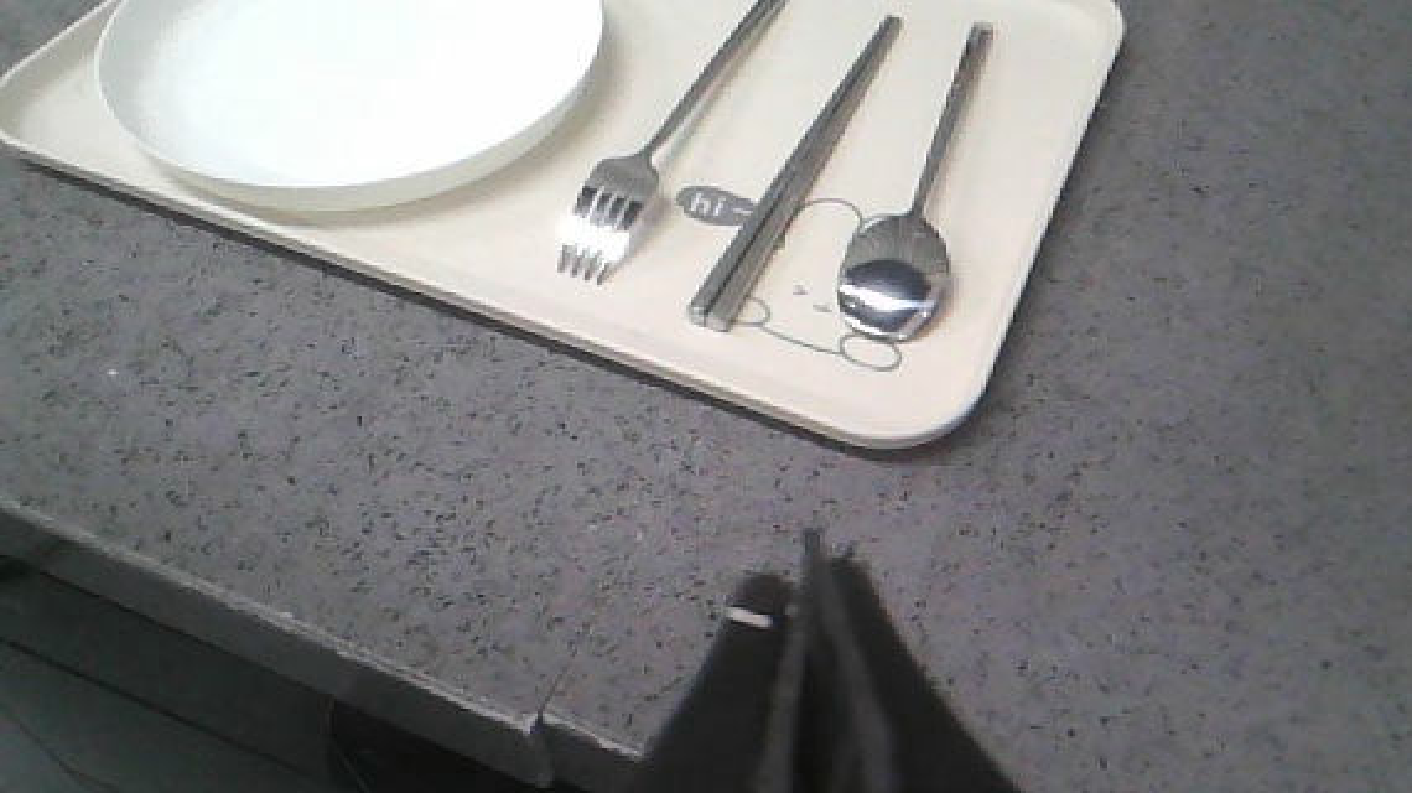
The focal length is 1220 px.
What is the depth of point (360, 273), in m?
0.410
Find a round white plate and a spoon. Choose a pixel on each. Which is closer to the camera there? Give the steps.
Round white plate: pixel (348, 48), depth ≈ 48.6 cm
Spoon: pixel (912, 234), depth ≈ 41.6 cm
Depths: 41.6 < 48.6
Answer: spoon
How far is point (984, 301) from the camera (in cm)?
41.2
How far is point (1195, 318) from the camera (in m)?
0.412
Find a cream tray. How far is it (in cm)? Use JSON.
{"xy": [1041, 85], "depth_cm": 49.3}
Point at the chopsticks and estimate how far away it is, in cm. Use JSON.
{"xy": [798, 174], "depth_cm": 44.9}
